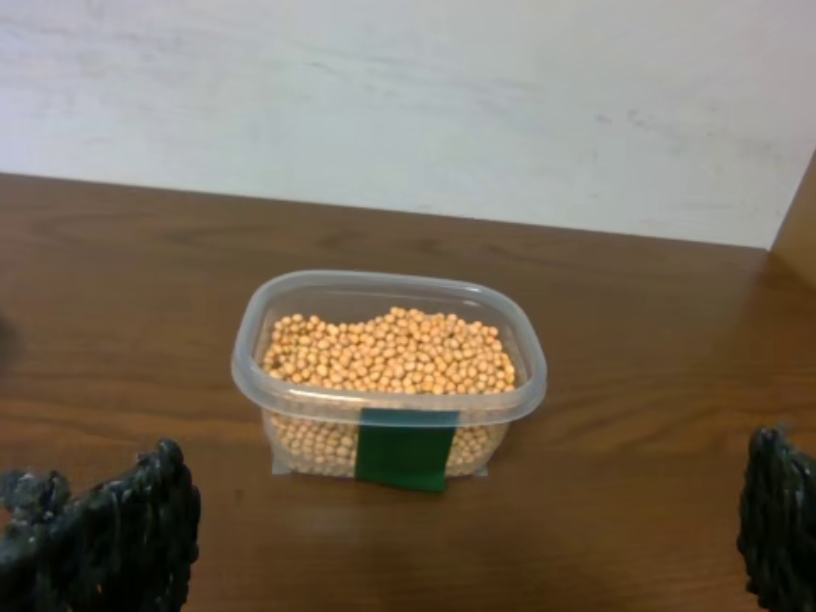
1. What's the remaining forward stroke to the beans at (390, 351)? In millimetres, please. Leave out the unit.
204
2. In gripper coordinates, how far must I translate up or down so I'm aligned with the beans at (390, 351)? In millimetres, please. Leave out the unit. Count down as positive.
85
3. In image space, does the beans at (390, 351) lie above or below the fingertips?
above
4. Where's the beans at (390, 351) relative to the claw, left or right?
left
